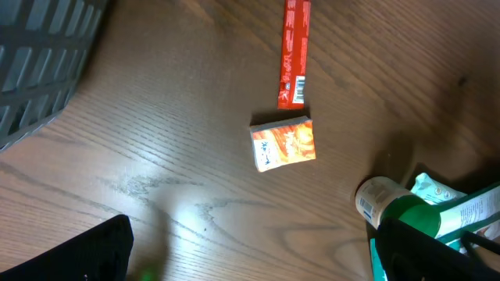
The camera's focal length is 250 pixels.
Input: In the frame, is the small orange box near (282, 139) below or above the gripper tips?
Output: The small orange box near (282, 139) appears above the gripper tips in the frame.
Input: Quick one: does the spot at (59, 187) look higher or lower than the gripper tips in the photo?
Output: In the photo, the spot at (59, 187) appears higher than the gripper tips.
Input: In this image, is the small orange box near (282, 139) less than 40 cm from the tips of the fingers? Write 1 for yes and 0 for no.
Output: 1
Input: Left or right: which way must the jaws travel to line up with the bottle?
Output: From what I can see, right.
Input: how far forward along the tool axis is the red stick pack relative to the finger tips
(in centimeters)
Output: 23.5 cm from the fingertips.
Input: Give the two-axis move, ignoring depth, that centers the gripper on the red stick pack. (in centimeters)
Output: Just 4.7 cm right and 3.0 cm up.
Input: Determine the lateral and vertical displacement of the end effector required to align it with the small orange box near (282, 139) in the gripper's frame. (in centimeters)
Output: Shift 3.6 cm right and 5.6 cm down.
